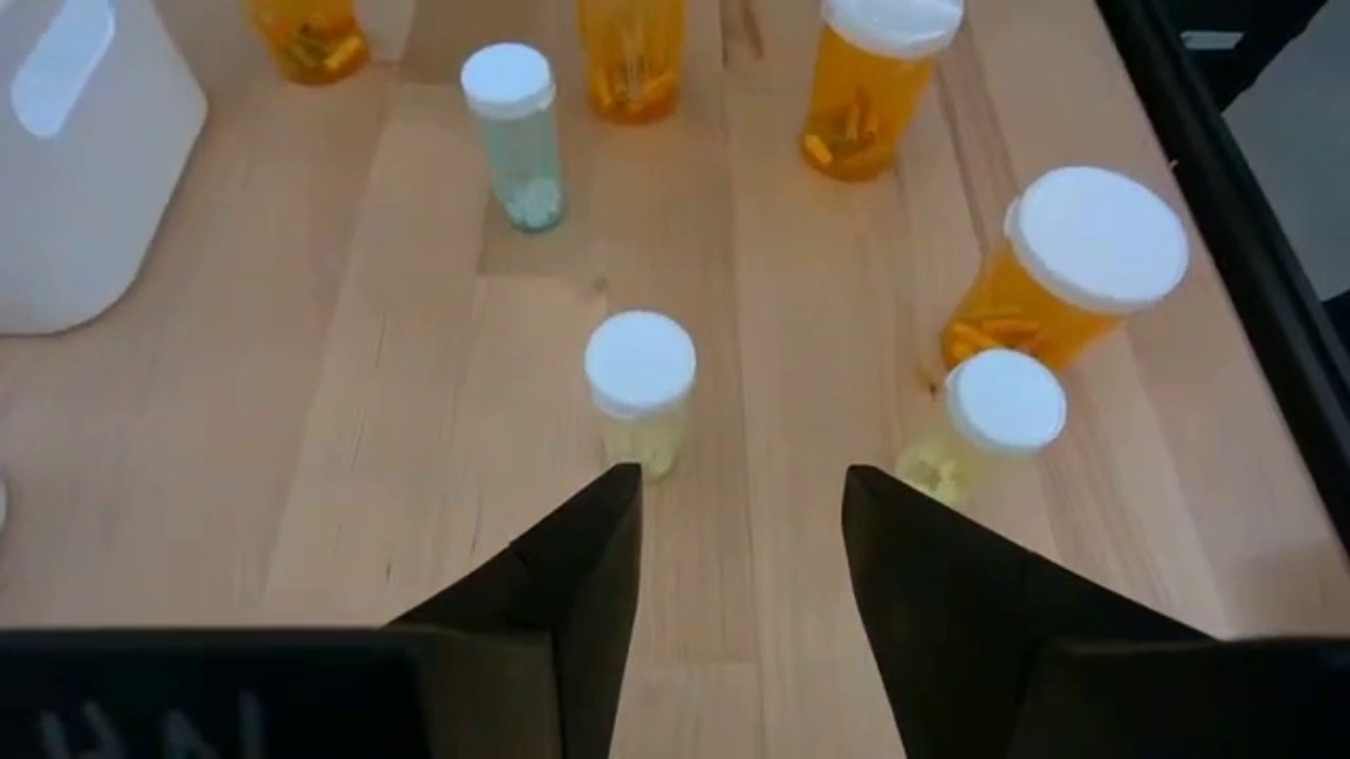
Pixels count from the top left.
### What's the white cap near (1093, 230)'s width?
Approximately 4.4 cm.

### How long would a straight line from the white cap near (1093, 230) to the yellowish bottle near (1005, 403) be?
Best guess: 6.0 cm.

